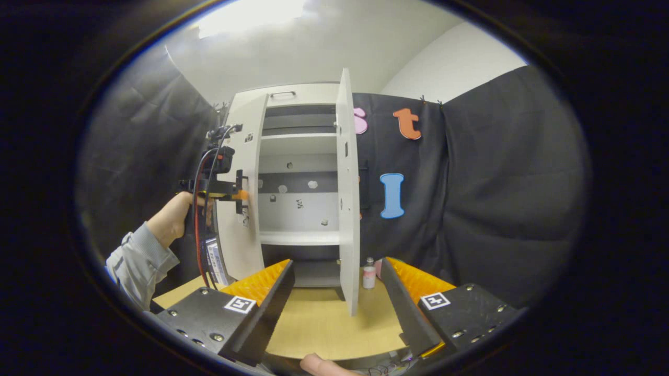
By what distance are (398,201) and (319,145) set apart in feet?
1.952

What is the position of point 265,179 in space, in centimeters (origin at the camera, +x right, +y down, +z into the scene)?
(-38.1, -7.9, 85.6)

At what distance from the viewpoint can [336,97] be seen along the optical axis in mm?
608

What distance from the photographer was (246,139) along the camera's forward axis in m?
0.460

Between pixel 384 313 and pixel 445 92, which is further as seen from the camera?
pixel 445 92

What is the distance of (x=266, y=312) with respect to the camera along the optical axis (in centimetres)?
6.7

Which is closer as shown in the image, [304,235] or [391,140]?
[304,235]

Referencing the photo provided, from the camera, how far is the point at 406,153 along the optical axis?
96.9 cm

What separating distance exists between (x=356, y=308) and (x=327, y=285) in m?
0.318

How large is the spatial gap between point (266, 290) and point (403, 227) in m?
1.022

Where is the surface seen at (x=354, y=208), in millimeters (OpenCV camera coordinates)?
(38, 37, 339)

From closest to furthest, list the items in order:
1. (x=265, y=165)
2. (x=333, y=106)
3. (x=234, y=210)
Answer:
(x=234, y=210) → (x=333, y=106) → (x=265, y=165)

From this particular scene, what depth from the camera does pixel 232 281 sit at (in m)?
0.517

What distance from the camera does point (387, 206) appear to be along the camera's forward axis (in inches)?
38.46

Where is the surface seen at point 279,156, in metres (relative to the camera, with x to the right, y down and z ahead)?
(-0.312, -0.224, 0.872)

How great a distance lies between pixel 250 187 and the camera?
43.7 centimetres

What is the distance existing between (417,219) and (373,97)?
0.998 metres

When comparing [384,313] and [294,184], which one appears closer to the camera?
[384,313]

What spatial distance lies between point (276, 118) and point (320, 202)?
0.536m

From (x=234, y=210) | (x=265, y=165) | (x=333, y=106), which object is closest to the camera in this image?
(x=234, y=210)

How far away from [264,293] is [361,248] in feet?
3.243

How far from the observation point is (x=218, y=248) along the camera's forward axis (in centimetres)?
50.3

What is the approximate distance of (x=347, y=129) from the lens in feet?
1.224
